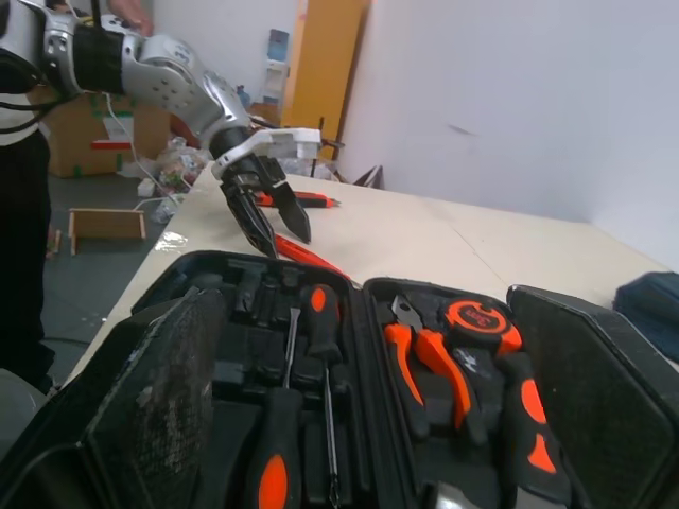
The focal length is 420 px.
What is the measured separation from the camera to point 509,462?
0.665 ft

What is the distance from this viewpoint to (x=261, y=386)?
0.231 m

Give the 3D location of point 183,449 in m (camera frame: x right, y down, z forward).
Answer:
(-0.027, 0.033, 0.070)

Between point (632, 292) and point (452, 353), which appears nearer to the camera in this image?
point (452, 353)

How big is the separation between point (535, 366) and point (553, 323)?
13 mm

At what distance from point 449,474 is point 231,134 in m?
0.341

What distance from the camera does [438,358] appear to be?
0.901 ft

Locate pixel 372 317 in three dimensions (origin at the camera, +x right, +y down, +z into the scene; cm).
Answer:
(2.3, 4.4, 29.7)

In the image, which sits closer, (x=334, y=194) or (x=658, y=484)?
(x=658, y=484)

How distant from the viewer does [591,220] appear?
0.821m

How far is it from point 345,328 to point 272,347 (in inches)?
2.17

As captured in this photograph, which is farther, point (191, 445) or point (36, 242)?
point (36, 242)

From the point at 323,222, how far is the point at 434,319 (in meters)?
0.240

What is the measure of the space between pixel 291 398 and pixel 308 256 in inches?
8.07

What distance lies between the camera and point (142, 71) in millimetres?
359

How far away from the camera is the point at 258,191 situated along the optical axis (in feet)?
1.387

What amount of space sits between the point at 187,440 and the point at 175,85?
37.2 cm

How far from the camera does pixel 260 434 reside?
19.5 centimetres

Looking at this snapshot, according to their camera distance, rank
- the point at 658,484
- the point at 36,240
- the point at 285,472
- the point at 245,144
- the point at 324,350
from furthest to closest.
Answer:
1. the point at 36,240
2. the point at 245,144
3. the point at 324,350
4. the point at 285,472
5. the point at 658,484

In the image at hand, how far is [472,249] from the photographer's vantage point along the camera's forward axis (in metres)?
0.563

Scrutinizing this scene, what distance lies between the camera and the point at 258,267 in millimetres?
337

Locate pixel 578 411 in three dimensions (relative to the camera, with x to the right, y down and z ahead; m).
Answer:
(0.042, 0.027, 0.072)

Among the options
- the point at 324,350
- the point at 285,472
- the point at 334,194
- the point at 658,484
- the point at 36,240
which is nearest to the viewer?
the point at 658,484
